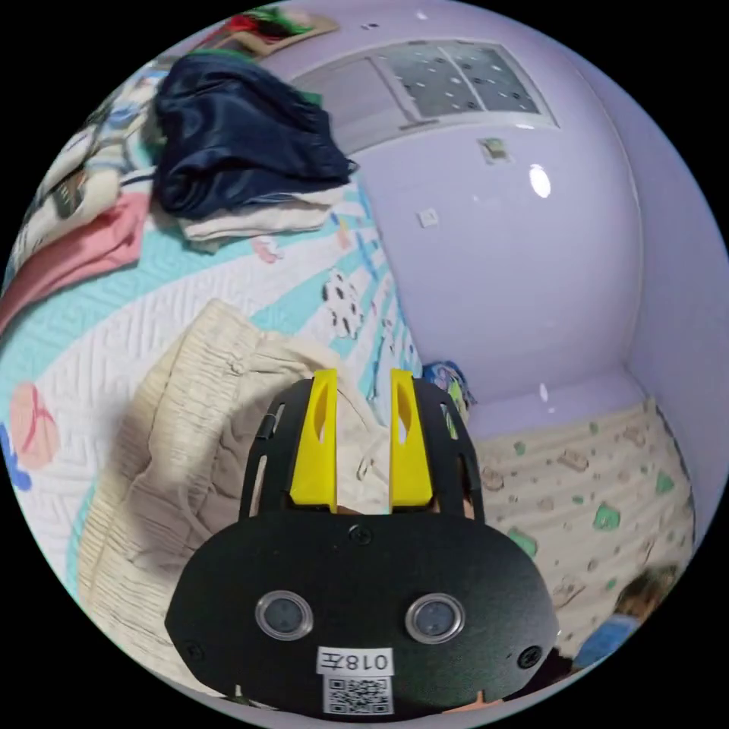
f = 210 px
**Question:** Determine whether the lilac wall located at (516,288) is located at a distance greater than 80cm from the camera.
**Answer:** Yes

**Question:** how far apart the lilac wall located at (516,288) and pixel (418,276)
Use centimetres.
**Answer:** Close to 69.5cm.

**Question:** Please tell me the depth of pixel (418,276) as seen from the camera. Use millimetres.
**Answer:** 1250mm.

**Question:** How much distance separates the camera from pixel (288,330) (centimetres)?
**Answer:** Estimated at 30.9cm.

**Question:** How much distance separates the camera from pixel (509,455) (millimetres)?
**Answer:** That's 1276mm.

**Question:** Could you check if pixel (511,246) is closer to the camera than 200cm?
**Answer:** Yes

